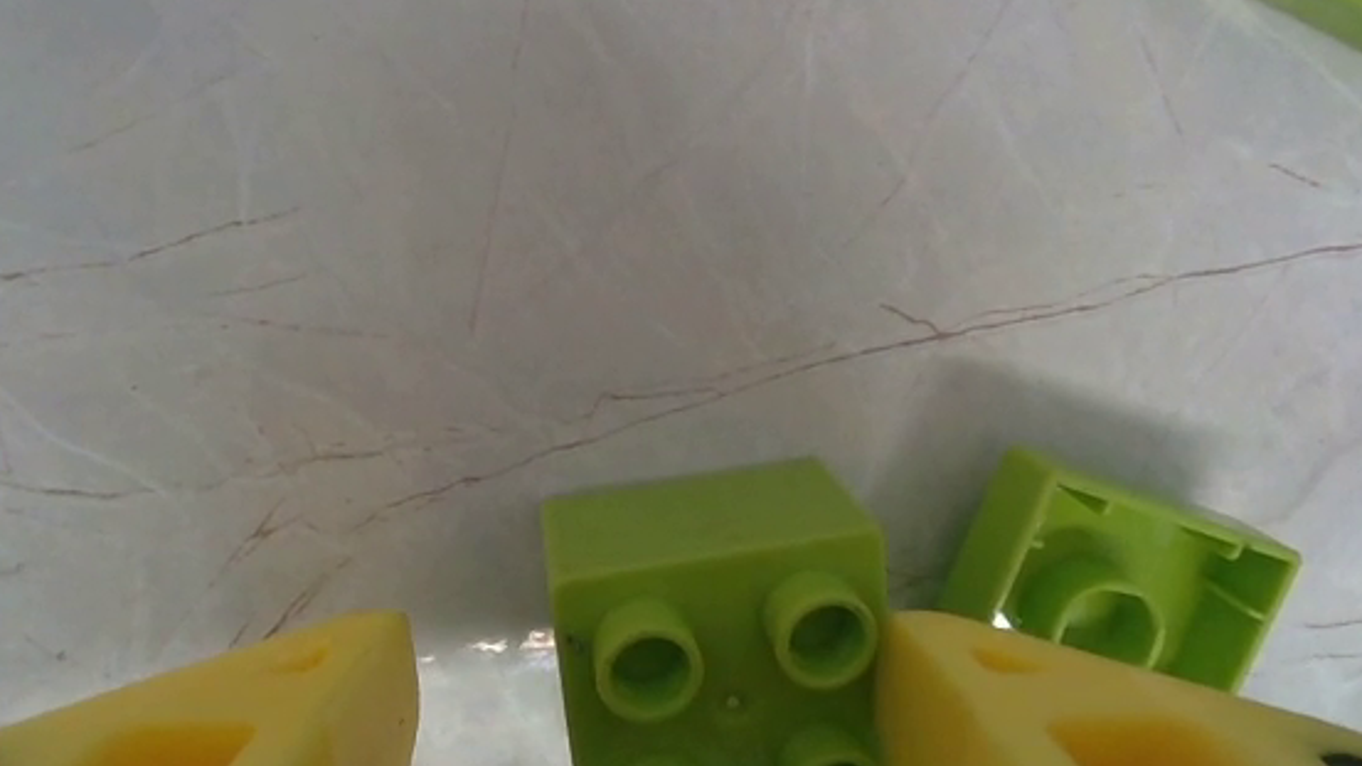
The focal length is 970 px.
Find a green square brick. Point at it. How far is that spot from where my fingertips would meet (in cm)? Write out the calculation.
Where the fingertips would meet: at (646, 662), depth ≈ 9.3 cm
Green square brick: at (715, 565), depth ≈ 9.1 cm
Ahead = object depth − fingertip depth = 9.1 − 9.3 = -0.2 cm
Right of the fingertips ≈ 0.6 cm
Down from the fingertips ≈ -1.0 cm
Distance = √(ahead² + right² + down²) = √((-0.2)² + 0.6² + (-1.0)²) = 1.2 cm
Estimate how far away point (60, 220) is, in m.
0.094
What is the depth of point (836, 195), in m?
0.103
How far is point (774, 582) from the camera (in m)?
0.092
